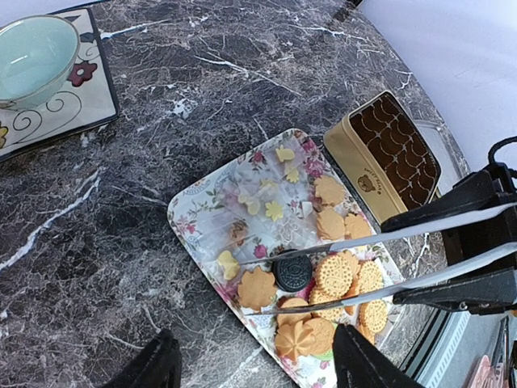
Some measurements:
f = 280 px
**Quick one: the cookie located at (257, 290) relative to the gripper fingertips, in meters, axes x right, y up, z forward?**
[0.003, -0.038, 0.165]

